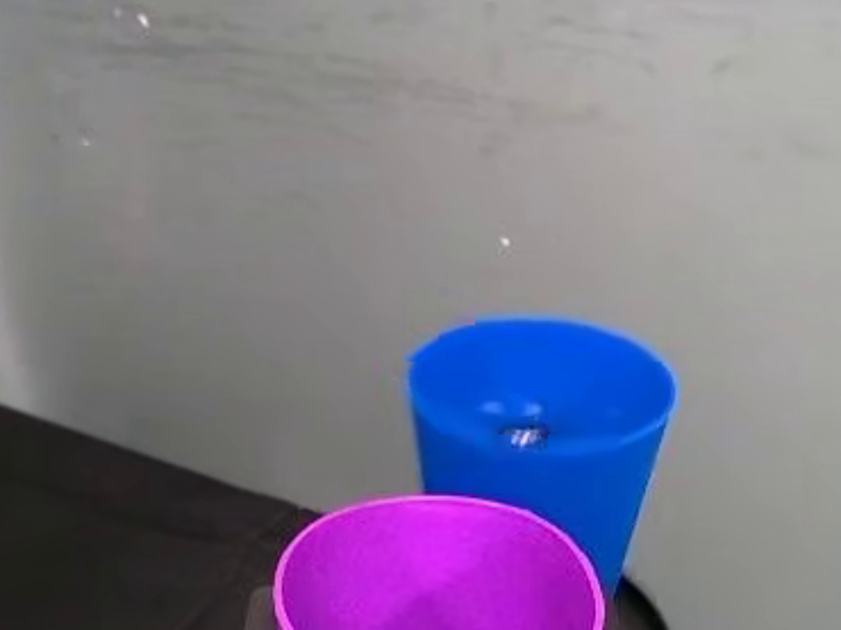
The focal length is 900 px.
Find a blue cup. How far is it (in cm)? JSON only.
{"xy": [539, 415], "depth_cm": 24.1}
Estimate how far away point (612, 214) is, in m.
0.619
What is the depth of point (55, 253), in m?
0.906
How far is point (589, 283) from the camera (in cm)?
64.8
